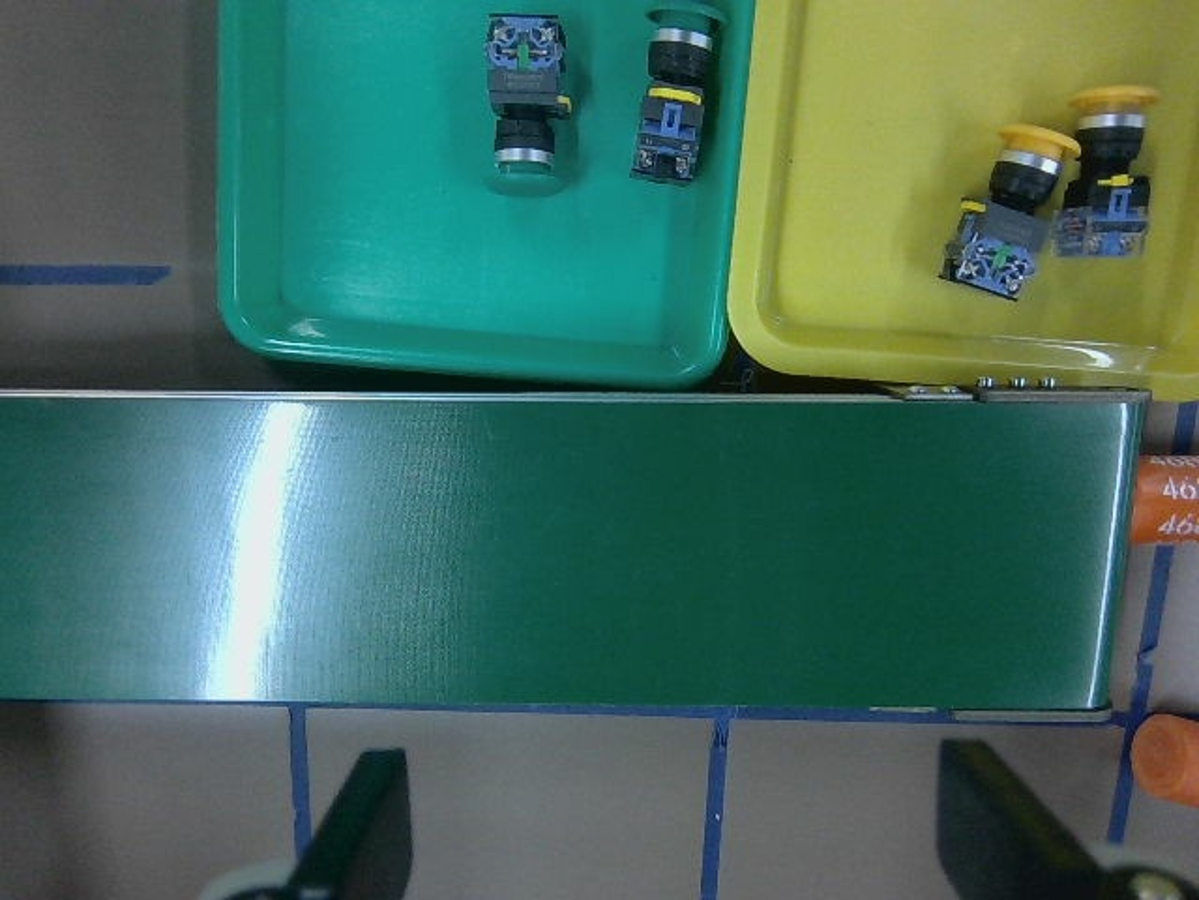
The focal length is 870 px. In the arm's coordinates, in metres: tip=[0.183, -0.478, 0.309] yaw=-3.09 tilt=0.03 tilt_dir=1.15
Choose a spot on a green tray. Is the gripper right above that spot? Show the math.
Green tray: at (381, 248)
Where the gripper would land: (638, 500)
Offset right in the picture ≈ -0.128 m
Offset up in the picture ≈ 0.123 m
Picture right, in the arm's axes = (cos(yaw), sin(yaw)) = (cos(-3.09), sin(-3.09)) = (-0.999, -0.052)
Picture up, in the arm's axes = (-sin(yaw), cos(yaw)) = (0.052, -0.999)
Move = offset right · picture right + offset up · picture up = -0.128 · (-0.999, -0.052) + 0.123 · (0.052, -0.999) = (0.134, -0.116) m
Goal = tip + move = (0.183, -0.478) + (0.134, -0.116) = (0.317, -0.594) m
Distance to move = √(0.134² + (-0.116)²) = 0.177 m
Lined up (within 0.02 m)? 0.177 ≥ 0.02, so no
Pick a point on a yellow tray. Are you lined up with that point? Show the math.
Yellow tray: at (881, 98)
Where the gripper would land: (638, 500)
Offset right in the picture ≈ 0.126 m
Offset up in the picture ≈ 0.188 m
Picture right, in the arm's axes = (cos(yaw), sin(yaw)) = (cos(-3.09), sin(-3.09)) = (-0.999, -0.052)
Picture up, in the arm's axes = (-sin(yaw), cos(yaw)) = (0.052, -0.999)
Move = offset right · picture right + offset up · picture up = 0.126 · (-0.999, -0.052) + 0.188 · (0.052, -0.999) = (-0.116, -0.194) m
Goal = tip + move = (0.183, -0.478) + (-0.116, -0.194) = (0.067, -0.672) m
Distance to move = √((-0.116)² + (-0.194)²) = 0.226 m
Lined up (within 0.02 m)? 0.226 ≥ 0.02, so no
